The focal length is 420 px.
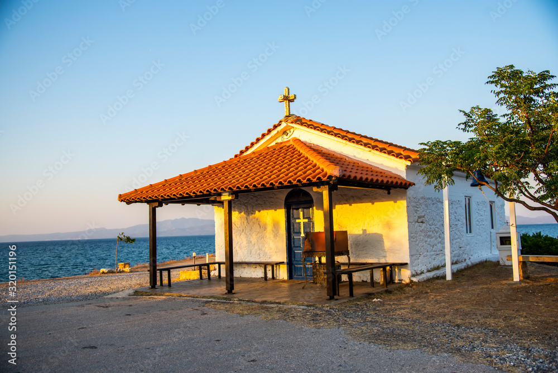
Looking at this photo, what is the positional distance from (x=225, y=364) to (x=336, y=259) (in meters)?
7.06

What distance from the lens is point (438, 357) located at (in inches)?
194

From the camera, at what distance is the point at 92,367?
5.04 meters

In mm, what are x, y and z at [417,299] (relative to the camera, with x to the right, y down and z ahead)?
(2878, 2355, 8711)

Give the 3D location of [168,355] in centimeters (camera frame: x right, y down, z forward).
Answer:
(-142, 217, 536)

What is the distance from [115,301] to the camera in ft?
34.9

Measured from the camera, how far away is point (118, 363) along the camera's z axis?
516cm

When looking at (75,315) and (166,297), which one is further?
(166,297)

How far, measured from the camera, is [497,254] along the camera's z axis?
15.7 m

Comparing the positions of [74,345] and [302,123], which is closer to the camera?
[74,345]

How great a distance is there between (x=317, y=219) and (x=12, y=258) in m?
7.37

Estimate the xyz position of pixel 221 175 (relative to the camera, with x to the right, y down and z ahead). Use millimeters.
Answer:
(-1559, -297, 11391)

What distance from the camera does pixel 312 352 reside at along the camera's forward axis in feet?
17.3

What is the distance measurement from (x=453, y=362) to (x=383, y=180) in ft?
17.2

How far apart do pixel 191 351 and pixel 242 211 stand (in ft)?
26.4

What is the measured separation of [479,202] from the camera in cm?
1492

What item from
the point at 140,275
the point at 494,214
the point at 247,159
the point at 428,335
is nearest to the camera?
the point at 428,335

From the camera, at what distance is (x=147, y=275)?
2039 centimetres

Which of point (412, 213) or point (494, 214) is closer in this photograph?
point (412, 213)

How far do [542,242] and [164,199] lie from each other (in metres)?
12.2

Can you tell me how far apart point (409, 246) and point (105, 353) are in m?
7.52

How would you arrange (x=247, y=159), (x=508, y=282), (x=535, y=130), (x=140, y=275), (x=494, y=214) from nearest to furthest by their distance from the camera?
(x=535, y=130)
(x=508, y=282)
(x=247, y=159)
(x=494, y=214)
(x=140, y=275)

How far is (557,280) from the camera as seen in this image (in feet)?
32.6
